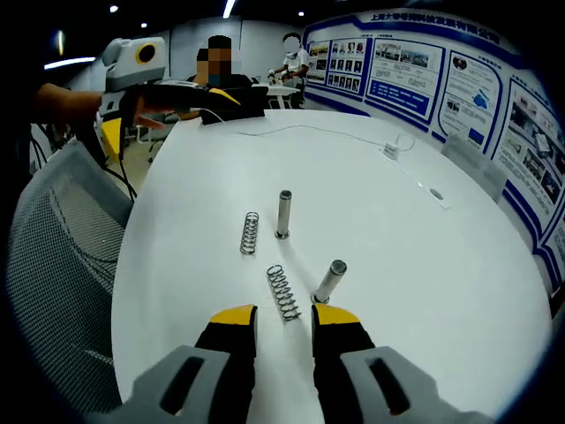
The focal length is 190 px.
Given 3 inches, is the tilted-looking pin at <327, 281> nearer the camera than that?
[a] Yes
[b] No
[b]
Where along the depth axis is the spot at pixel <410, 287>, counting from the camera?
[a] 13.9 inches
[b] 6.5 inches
[b]
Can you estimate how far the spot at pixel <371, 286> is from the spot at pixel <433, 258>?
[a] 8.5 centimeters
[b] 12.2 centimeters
[b]
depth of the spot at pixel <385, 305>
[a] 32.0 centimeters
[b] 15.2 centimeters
[b]
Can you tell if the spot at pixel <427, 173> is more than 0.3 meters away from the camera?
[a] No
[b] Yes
[b]
